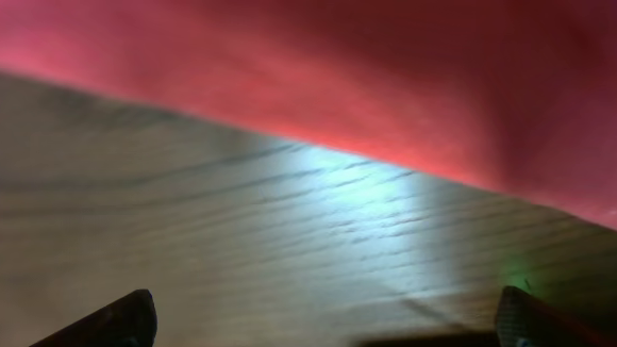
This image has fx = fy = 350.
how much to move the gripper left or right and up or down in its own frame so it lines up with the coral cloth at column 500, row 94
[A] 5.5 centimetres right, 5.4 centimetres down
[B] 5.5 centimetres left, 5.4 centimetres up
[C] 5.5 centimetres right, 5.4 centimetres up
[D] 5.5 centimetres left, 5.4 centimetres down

C

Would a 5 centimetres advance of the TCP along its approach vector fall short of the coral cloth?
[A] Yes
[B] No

B

